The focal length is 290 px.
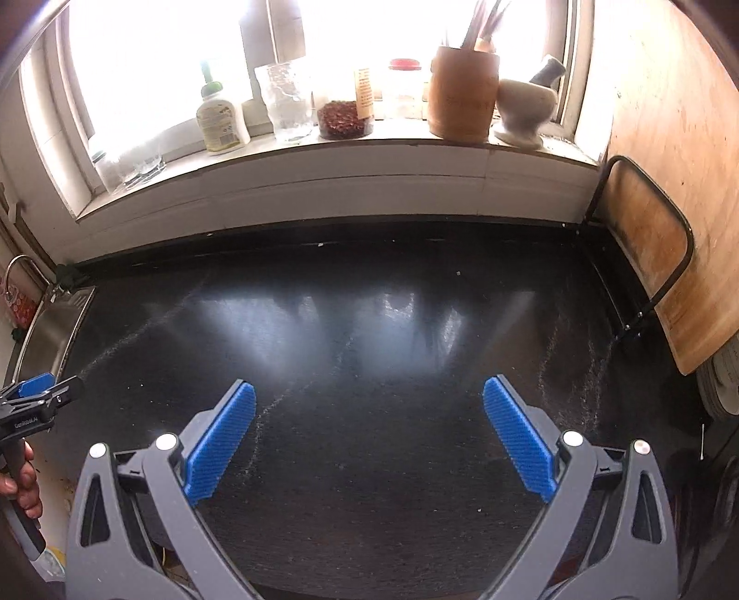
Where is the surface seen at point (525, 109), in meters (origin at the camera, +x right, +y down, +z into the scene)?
(0.214, -0.271, 0.282)

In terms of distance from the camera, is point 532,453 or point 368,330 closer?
point 532,453

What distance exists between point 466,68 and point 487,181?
0.185 metres

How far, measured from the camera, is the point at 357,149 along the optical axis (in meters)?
0.353

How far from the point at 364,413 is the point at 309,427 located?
0.215 feet

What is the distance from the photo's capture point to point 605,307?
1.203ft

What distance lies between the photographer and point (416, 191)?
408 millimetres

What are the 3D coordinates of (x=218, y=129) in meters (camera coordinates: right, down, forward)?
(-0.239, -0.271, 0.332)

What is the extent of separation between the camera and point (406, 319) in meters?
0.376

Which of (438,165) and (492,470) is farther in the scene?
(438,165)

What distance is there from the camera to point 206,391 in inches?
12.68

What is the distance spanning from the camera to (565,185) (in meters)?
0.369

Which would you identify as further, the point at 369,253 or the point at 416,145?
the point at 369,253

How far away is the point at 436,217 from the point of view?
0.440 m

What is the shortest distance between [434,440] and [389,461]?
5.5cm

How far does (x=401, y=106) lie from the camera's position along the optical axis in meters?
0.363

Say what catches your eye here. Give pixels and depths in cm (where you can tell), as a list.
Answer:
- wooden board (656, 240)
- wooden utensil pot (462, 93): 27.3 cm
- mortar (527, 104): 27.4 cm
- bottle (221, 118): 31.8 cm

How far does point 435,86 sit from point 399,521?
20.40 inches
